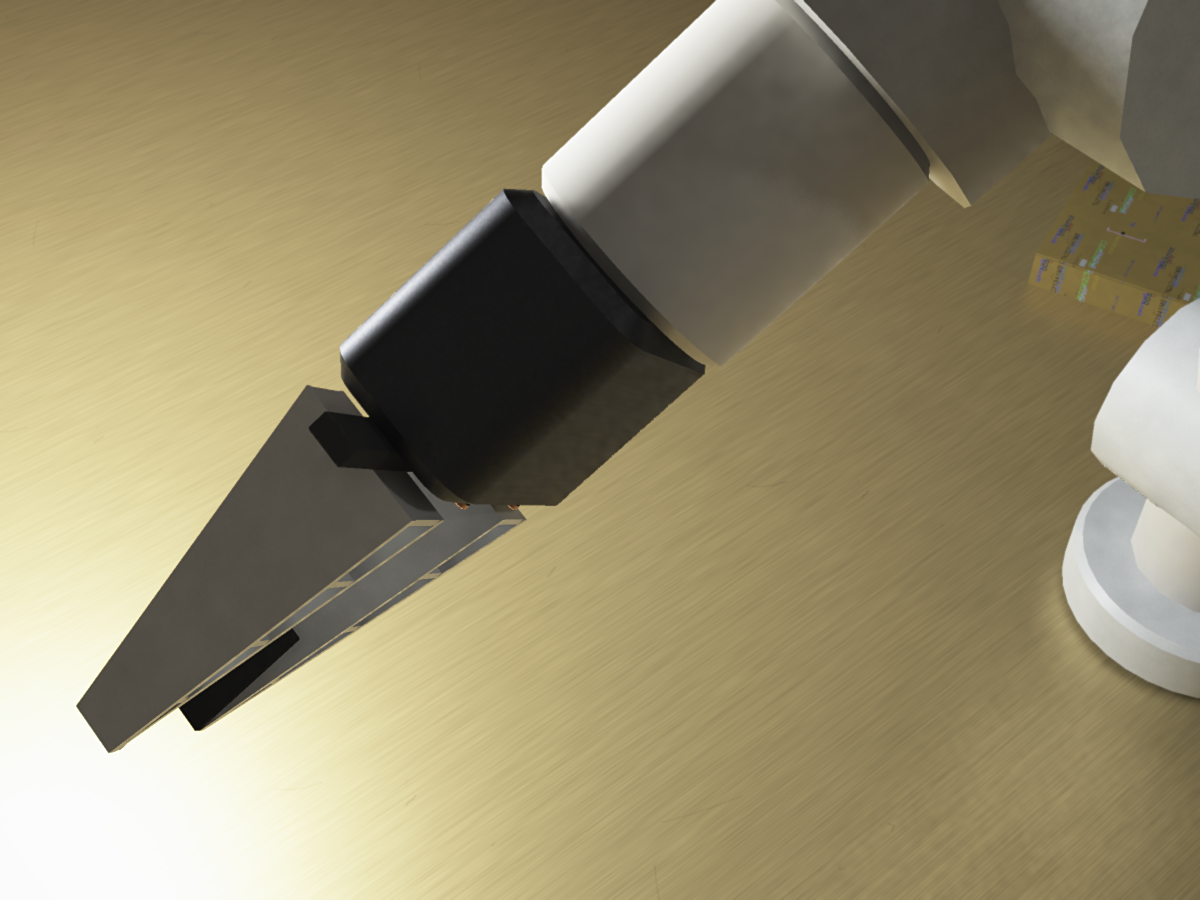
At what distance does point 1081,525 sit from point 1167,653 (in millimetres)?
88

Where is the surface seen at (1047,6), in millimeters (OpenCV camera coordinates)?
(85, -84, 301)

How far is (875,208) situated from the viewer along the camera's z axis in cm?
34.4

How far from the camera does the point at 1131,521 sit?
2.821 feet

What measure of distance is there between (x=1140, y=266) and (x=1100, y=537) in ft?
0.850

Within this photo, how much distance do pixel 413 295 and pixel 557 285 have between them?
33 millimetres

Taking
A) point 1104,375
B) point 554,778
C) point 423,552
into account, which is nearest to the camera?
point 423,552

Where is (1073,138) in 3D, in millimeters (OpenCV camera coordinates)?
(99, -65, 330)

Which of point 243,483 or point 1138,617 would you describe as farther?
point 1138,617

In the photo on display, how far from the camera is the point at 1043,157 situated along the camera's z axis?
1.159 meters

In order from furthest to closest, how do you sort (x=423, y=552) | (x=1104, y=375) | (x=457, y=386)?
(x=1104, y=375), (x=423, y=552), (x=457, y=386)

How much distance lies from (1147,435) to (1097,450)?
0.039 m

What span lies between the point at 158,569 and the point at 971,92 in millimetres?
653

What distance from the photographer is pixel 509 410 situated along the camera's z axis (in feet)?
1.097

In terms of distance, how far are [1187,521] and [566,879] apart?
0.348 m

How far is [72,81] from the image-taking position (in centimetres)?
121.5

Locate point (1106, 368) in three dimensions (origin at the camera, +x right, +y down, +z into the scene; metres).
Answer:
(0.320, -0.051, 0.999)

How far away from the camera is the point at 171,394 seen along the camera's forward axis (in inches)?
38.25

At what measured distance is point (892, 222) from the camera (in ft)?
3.616

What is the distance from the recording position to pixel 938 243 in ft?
3.564

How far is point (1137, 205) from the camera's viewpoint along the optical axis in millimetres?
1078
